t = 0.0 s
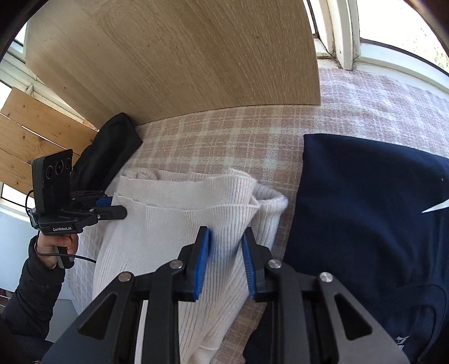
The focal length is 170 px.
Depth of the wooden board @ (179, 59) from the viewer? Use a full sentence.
In camera coordinates, the wooden board @ (179, 59) has a depth of 15.4cm.
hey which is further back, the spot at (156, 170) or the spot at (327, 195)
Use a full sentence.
Between the spot at (327, 195) and the spot at (156, 170), the one that lies farther from the camera is the spot at (156, 170).
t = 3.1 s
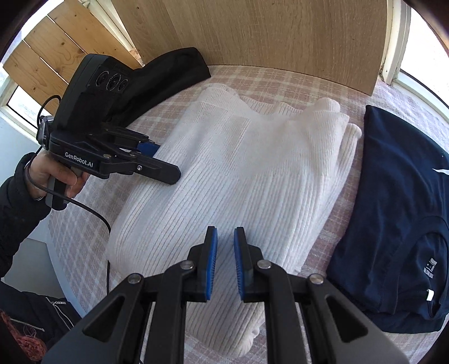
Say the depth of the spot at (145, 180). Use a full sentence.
Seen from the camera, the spot at (145, 180) lies at a depth of 16.3cm.
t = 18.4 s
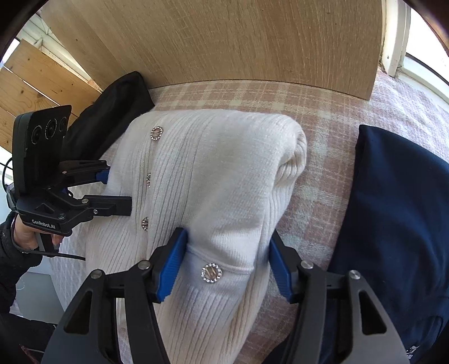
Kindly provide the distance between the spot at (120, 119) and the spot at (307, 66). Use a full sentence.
Measured in 3D, the distance from the spot at (120, 119) to the spot at (307, 66) is 29.4cm.
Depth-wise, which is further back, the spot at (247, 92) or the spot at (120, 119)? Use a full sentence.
Between the spot at (247, 92) and the spot at (120, 119), the one lying at greater depth is the spot at (120, 119).
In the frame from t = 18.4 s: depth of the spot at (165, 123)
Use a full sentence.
As far as I can tell, the spot at (165, 123) is 12.3cm from the camera.
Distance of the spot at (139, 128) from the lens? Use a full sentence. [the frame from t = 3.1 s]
The spot at (139, 128) sits 29.7cm from the camera.
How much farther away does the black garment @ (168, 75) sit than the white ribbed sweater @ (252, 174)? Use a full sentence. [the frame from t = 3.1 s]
The depth of the black garment @ (168, 75) exceeds that of the white ribbed sweater @ (252, 174) by 12.6cm.
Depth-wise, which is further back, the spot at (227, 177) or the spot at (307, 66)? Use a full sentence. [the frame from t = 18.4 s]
Of the two, the spot at (227, 177) and the spot at (307, 66), the farther is the spot at (307, 66).
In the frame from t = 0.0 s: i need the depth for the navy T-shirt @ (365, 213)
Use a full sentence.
Measured from the camera, the navy T-shirt @ (365, 213) is 9.6cm away.
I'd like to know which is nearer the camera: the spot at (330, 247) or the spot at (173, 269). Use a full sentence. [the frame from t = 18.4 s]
Depth-wise, of the spot at (330, 247) and the spot at (173, 269), the nearer is the spot at (173, 269).
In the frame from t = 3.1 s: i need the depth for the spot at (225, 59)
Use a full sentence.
As far as I can tell, the spot at (225, 59) is 27.8cm from the camera.
